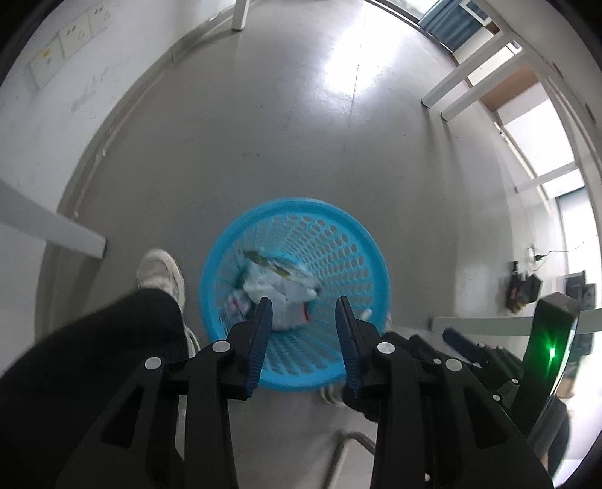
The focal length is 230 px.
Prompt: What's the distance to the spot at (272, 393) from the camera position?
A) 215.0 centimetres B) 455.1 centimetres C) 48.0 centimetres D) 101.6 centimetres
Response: C

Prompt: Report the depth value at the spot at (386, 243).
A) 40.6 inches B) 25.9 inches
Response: B

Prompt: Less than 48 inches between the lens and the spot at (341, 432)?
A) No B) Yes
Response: B

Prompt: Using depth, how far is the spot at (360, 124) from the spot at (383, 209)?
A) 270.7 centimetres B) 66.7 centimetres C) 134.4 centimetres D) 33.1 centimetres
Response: D

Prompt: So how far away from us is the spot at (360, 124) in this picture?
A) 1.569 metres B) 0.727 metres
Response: B

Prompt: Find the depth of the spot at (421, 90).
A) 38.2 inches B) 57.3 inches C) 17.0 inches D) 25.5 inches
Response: A

